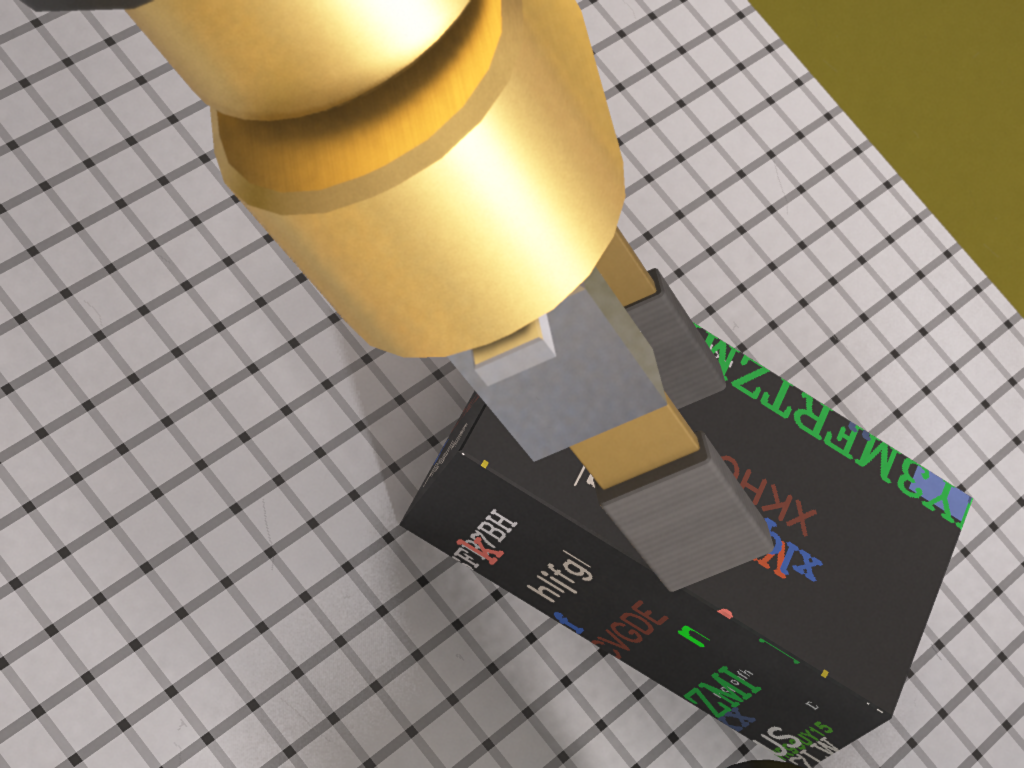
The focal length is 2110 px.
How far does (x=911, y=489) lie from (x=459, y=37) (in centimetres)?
42.4

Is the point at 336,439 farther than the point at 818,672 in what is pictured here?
Yes

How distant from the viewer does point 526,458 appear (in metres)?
0.663

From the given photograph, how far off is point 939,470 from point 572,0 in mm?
463

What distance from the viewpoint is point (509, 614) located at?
2.320 ft

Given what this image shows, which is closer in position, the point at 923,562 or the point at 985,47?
the point at 923,562

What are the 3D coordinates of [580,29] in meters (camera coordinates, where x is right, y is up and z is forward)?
(0.012, 0.062, 0.367)

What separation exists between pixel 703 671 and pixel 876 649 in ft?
0.189

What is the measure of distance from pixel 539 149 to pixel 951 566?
49.4 centimetres

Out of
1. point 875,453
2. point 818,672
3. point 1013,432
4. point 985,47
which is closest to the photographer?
point 818,672

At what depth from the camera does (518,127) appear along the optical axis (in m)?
0.319

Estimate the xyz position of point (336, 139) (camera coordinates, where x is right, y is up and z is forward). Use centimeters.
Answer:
(-2.7, 3.7, 32.0)

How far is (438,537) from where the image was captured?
0.702 meters

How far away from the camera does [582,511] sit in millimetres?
661

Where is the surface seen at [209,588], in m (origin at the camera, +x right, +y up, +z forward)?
(-0.097, -0.065, 0.674)

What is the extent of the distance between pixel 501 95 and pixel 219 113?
5.0cm

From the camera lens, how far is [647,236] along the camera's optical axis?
79.8 cm

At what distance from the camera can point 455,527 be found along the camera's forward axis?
2.270 ft

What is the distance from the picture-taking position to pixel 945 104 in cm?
177.3

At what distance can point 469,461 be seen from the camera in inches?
25.88

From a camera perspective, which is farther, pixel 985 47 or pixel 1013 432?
pixel 985 47

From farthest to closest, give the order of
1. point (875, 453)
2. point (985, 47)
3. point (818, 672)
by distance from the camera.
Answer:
1. point (985, 47)
2. point (875, 453)
3. point (818, 672)

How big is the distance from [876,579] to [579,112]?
0.385 metres
